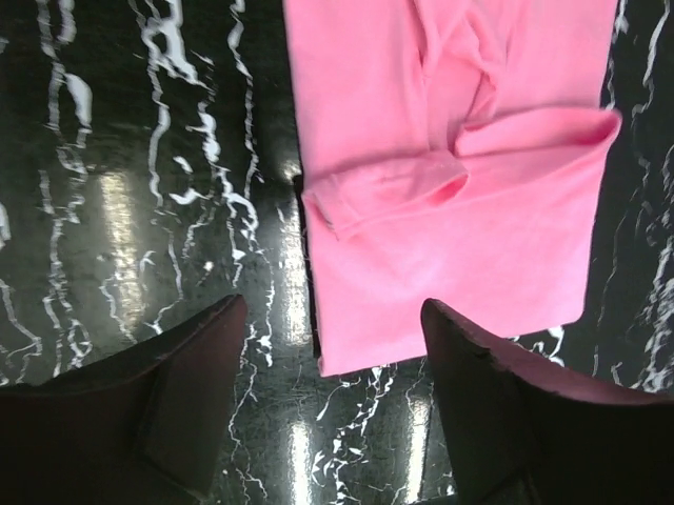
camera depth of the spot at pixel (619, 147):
33.5cm
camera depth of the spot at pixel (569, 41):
29.1cm
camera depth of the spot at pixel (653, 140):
34.2cm
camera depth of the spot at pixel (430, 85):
27.1cm
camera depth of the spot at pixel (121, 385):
6.8cm
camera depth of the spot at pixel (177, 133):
24.7cm
